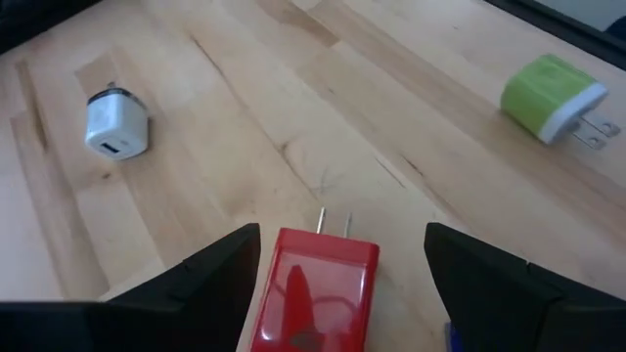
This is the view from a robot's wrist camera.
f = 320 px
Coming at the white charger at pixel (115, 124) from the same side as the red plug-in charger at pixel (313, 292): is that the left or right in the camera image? right
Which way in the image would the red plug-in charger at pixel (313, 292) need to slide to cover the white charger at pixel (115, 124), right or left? left
